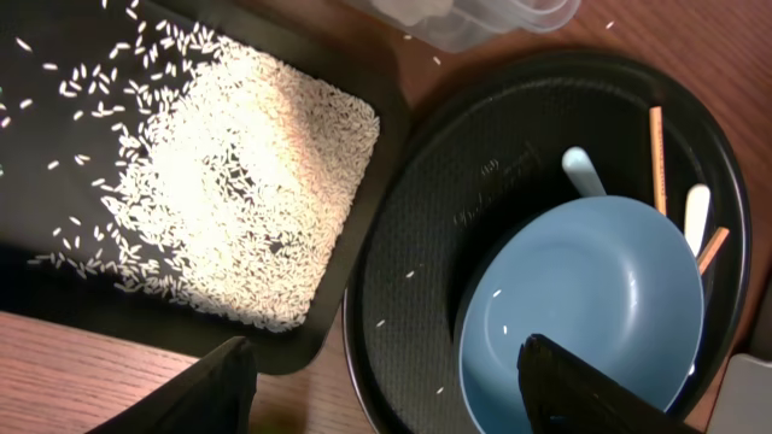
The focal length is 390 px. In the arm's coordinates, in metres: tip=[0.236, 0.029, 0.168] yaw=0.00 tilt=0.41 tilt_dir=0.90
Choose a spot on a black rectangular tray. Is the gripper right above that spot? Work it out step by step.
Black rectangular tray: at (50, 252)
Going straight down, the gripper lands at: (319, 235)
Gap right in the picture ≈ -0.155 m
Gap up in the picture ≈ -0.005 m
Picture right, in the arm's axes = (cos(yaw), sin(yaw)) = (cos(0.00), sin(0.00)) = (1.000, 0.000)
Picture up, in the arm's axes = (-sin(yaw), cos(yaw)) = (0.000, 1.000)
Move = gap right × picture right + gap up × picture up = -0.155 × (1.000, 0.000) + (-0.005) × (0.000, 1.000) = (-0.155, -0.005) m
Goal = tip + move = (0.236, 0.029) + (-0.155, -0.005) = (0.081, 0.024) m
Distance to move = √((-0.155)² + (-0.005)²) = 0.155 m
Lined up (within 0.02 m)? 0.155 ≥ 0.02, so no
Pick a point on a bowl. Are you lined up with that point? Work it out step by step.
Bowl: at (579, 315)
Going straight down, the gripper lands at: (319, 235)
Gap right in the picture ≈ 0.213 m
Gap up in the picture ≈ -0.077 m
Picture right, in the arm's axes = (cos(yaw), sin(yaw)) = (cos(0.00), sin(0.00)) = (1.000, 0.000)
Picture up, in the arm's axes = (-sin(yaw), cos(yaw)) = (0.000, 1.000)
Move = gap right × picture right + gap up × picture up = 0.213 × (1.000, 0.000) + (-0.077) × (0.000, 1.000) = (0.213, -0.077) m
Goal = tip + move = (0.236, 0.029) + (0.213, -0.077) = (0.449, -0.048) m
Distance to move = √(0.213² + (-0.077)²) = 0.226 m
Lined up (within 0.02 m)? 0.226 ≥ 0.02, so no
